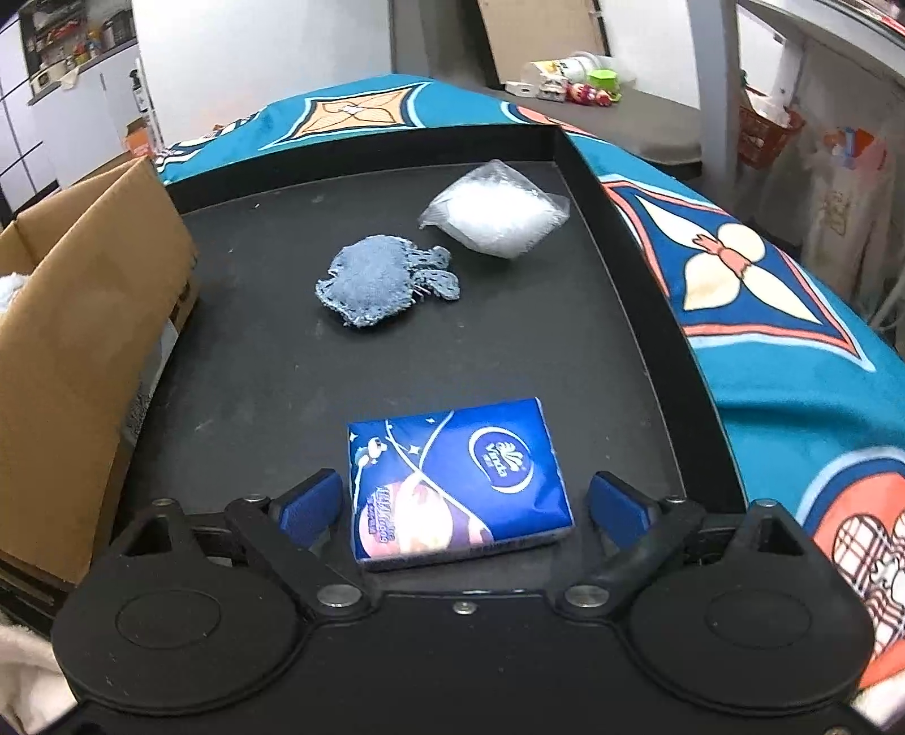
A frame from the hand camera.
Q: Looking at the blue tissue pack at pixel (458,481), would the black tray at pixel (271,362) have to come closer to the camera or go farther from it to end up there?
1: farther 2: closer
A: 2: closer
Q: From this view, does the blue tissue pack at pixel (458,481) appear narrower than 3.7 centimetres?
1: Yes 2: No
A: 2: No
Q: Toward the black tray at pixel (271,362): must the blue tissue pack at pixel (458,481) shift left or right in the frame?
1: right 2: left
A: 2: left
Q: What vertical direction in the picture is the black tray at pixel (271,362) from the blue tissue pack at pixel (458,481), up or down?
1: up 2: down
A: 1: up
